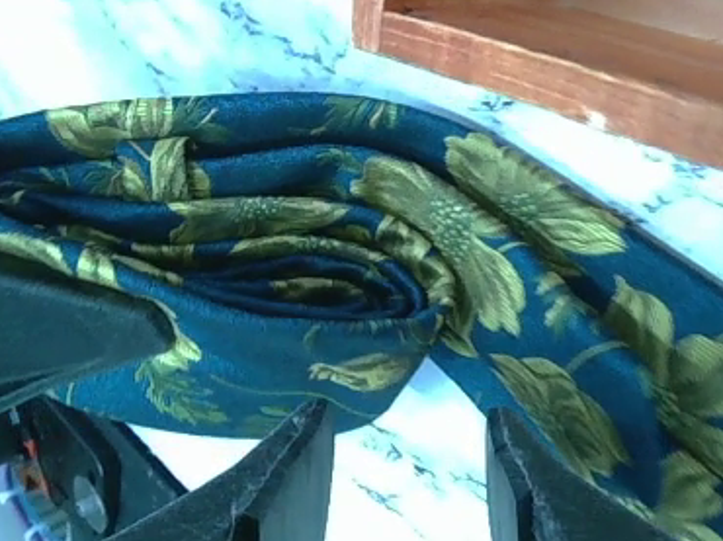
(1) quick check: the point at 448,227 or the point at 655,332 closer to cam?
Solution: the point at 655,332
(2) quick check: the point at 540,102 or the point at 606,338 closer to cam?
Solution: the point at 540,102
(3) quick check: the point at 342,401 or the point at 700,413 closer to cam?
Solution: the point at 700,413
